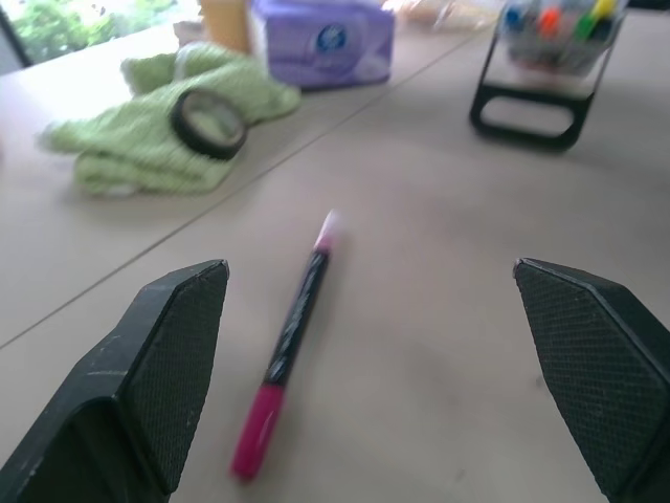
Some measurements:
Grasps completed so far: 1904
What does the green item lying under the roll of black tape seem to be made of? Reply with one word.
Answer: Fabric
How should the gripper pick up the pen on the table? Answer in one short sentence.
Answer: Close the fingers gently across the middle of its barrel so that it doesn't roll or tip.
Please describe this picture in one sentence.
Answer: A dark and pink pen lies on a pale tabletop between two black gripper fingers, with a green cloth, a roll of black tape, a purple packet and a holder of colourful pens blurred behind it.
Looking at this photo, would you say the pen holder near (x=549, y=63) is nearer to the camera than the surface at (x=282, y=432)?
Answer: No
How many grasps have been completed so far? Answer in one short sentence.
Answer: So far, 1904 grasps have been completed.
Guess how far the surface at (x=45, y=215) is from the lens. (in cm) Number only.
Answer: 25.7
